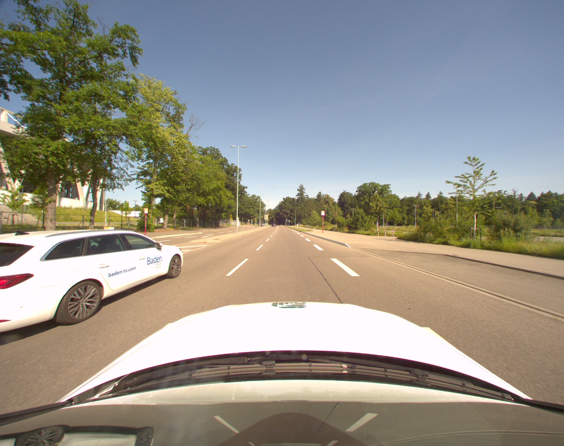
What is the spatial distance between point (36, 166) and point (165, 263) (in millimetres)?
20403

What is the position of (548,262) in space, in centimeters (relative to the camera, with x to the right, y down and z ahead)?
(1001, 154, 804)

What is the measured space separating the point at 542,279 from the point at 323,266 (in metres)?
5.81

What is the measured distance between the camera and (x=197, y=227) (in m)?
49.2

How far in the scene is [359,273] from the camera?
6416mm

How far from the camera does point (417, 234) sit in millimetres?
18562

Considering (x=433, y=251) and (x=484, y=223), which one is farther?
(x=484, y=223)

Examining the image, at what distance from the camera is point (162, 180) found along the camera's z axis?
32.6 meters

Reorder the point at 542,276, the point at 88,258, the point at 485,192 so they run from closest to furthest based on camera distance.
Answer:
1. the point at 88,258
2. the point at 542,276
3. the point at 485,192

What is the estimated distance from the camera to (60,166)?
17.3 meters

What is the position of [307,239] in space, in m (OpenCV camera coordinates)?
(2.00, 1.66, 19.78)

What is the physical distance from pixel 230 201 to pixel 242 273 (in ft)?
152

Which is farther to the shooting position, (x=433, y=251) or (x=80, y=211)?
(x=80, y=211)

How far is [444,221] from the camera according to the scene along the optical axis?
61.0 ft

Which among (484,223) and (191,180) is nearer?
(484,223)

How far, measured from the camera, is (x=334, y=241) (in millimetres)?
16715

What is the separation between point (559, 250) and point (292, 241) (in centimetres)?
1435

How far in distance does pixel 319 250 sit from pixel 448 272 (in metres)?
6.40

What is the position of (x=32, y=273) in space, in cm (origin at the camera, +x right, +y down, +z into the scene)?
(-331, 66, 276)

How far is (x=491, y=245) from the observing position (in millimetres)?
12462

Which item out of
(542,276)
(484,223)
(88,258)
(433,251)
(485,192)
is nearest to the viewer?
(88,258)

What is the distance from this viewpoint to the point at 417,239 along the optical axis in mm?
18572

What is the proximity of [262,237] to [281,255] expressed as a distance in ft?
43.5
